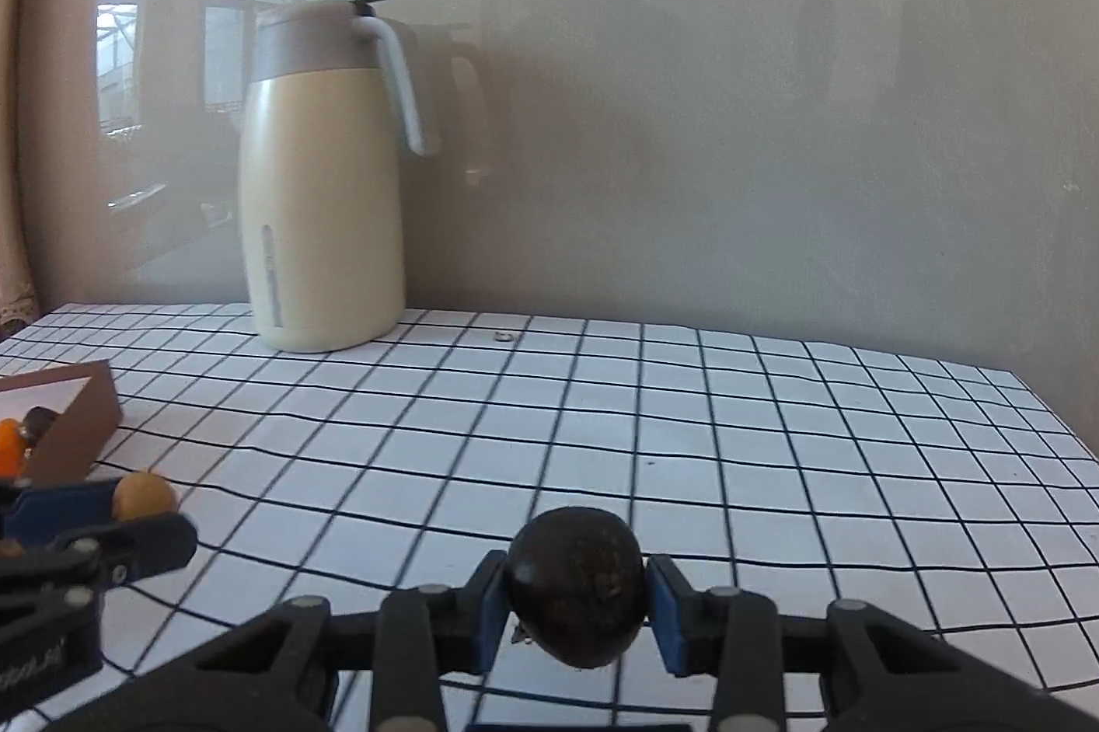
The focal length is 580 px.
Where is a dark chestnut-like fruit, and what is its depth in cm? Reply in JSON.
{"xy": [574, 566], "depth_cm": 12.8}
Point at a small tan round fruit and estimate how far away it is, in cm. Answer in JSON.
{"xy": [142, 496], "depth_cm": 14.5}
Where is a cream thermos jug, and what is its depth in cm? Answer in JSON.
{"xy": [319, 155], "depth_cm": 35.0}
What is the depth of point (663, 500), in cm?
29.3
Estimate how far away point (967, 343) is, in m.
0.484
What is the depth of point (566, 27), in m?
0.398
